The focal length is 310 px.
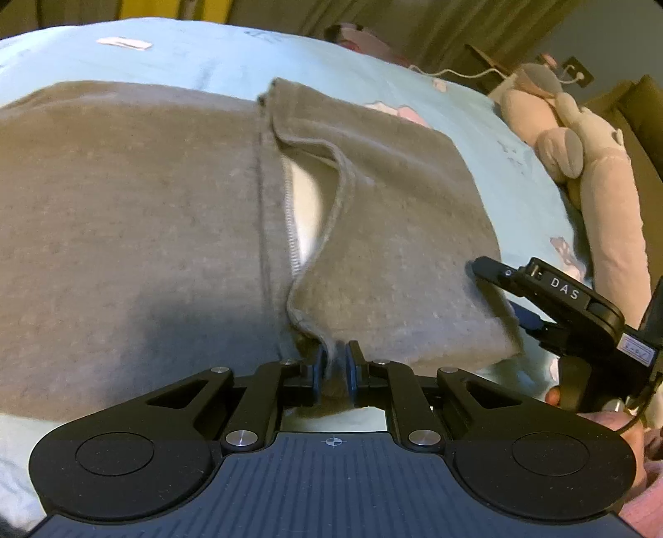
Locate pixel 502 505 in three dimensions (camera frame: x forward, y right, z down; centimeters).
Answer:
(3.7, 3.0, 4.1)

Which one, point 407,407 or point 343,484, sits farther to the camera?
point 407,407

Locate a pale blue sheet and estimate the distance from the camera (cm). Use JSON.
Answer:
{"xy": [216, 54], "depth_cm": 26.6}

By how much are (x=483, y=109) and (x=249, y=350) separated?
0.65m

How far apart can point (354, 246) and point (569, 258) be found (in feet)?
1.57

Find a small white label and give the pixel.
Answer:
(123, 42)

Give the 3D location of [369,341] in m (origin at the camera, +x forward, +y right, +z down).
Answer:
(0.171, 0.020, 0.037)

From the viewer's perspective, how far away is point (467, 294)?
0.711ft

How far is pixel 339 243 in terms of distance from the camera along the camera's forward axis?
0.20m

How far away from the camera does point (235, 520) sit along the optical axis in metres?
0.04

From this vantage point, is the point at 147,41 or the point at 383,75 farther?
the point at 383,75

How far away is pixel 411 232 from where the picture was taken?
0.22 meters

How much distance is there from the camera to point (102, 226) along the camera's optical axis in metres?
0.14

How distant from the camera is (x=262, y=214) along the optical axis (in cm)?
19.6

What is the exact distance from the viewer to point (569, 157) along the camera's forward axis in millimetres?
442

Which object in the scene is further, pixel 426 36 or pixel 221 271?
pixel 426 36

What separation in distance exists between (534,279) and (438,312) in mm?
74

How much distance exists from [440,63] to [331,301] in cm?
145.5

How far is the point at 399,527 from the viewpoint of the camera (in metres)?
0.04
